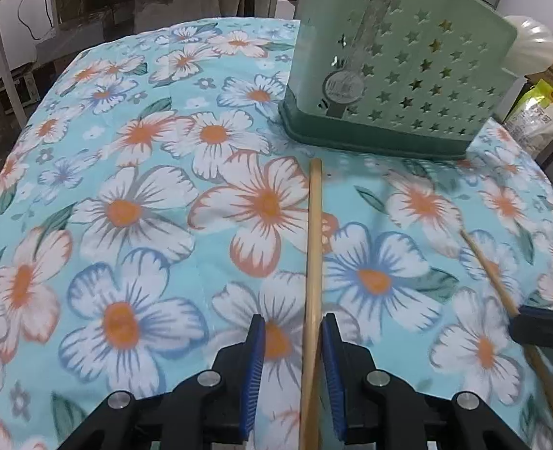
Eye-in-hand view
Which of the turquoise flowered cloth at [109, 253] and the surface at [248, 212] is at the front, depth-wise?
turquoise flowered cloth at [109, 253]
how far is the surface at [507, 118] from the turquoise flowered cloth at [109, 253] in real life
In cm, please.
173.6
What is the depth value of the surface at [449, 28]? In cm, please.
13.0
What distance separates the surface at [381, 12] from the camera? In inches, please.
5.0
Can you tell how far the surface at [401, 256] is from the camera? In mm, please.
153
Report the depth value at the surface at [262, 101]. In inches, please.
8.7
